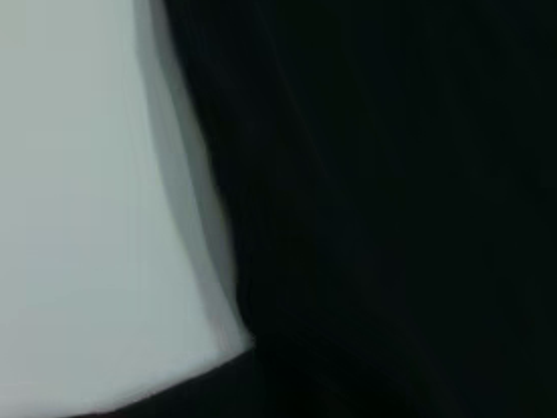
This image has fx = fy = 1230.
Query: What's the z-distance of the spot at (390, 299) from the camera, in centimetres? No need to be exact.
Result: 30
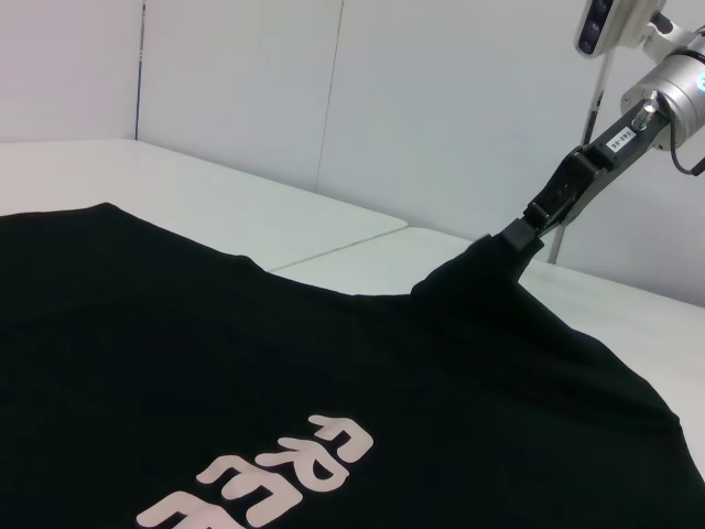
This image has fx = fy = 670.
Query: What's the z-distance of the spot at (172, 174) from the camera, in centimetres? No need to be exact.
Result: 99
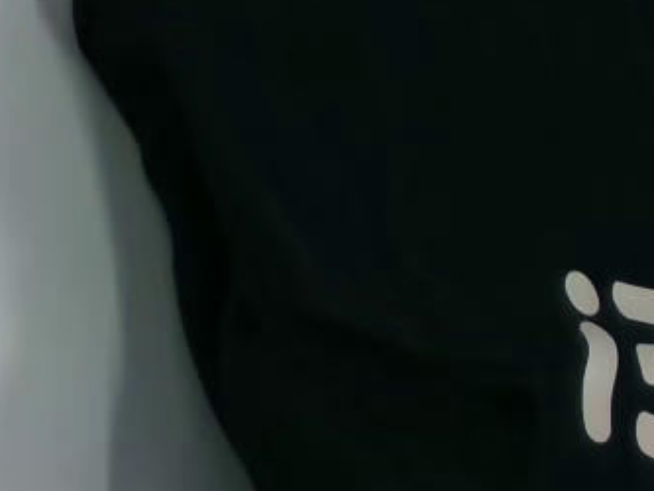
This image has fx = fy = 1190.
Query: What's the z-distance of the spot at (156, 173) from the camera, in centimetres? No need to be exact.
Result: 25
